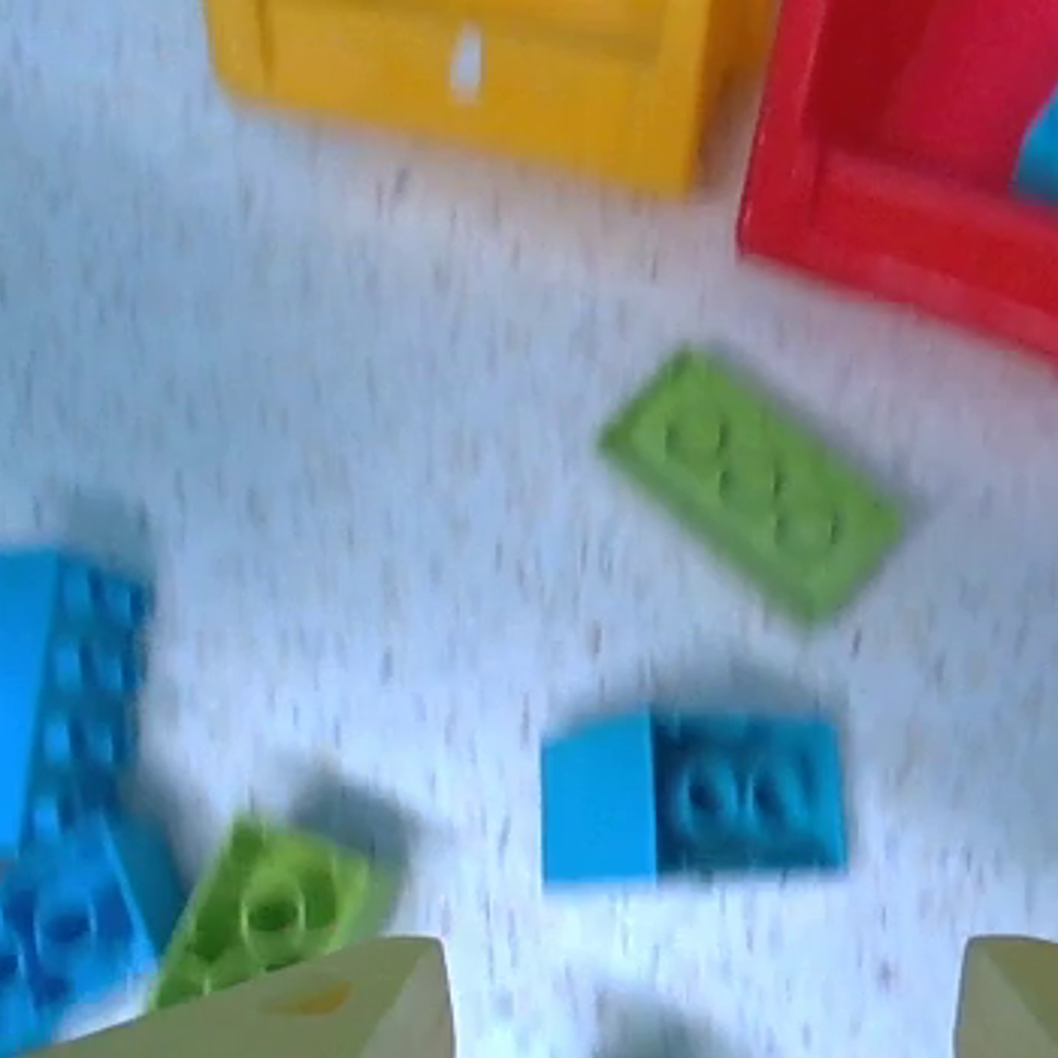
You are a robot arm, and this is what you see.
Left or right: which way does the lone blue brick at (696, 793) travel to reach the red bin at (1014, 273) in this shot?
right
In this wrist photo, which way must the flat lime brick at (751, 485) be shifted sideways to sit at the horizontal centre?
left
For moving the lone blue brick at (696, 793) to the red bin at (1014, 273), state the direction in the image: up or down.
up
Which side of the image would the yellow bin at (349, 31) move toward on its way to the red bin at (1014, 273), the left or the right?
right
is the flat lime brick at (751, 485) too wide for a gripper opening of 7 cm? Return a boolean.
false
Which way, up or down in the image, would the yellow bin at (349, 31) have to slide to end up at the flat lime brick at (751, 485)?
down
